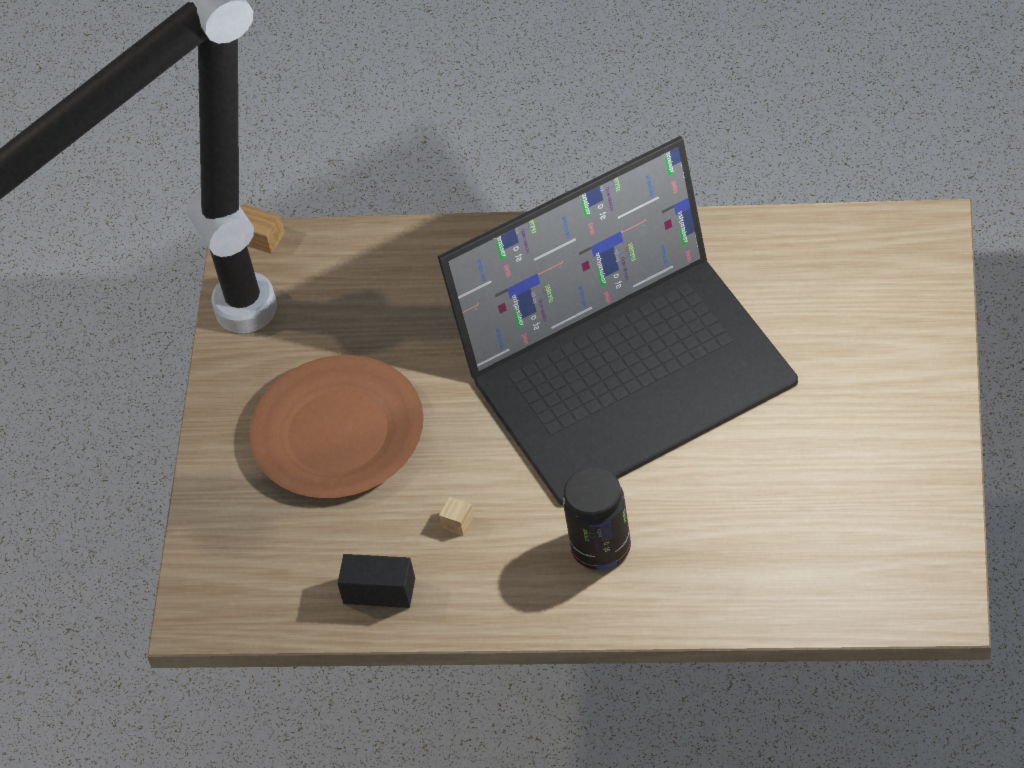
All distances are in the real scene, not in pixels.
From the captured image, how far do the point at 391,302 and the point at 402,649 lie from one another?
1.729 ft

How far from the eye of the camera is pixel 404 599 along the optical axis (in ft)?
12.007

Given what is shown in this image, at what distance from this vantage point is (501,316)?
3812mm

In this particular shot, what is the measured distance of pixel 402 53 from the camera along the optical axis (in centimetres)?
514.7

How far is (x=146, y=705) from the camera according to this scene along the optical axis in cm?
443.7

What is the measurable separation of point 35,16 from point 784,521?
2.133 m

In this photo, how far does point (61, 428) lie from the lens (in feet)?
15.602

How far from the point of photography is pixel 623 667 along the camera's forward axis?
14.390ft

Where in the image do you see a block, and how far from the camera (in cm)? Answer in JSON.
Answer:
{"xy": [264, 228], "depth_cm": 400.6}

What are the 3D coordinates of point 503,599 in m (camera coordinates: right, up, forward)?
(-0.010, -0.258, 3.667)

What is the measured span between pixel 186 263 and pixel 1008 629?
1.461m

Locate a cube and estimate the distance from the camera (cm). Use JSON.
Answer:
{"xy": [456, 516], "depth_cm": 371.1}

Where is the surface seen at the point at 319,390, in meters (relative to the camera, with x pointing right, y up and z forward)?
(-0.244, -0.008, 3.877)

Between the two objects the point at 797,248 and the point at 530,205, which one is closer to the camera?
the point at 797,248

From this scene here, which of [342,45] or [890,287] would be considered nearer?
[890,287]

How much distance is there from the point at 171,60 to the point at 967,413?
1057mm

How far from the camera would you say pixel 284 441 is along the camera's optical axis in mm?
3836

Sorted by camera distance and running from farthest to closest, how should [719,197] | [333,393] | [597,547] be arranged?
[719,197] → [333,393] → [597,547]

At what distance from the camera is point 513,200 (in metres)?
4.928
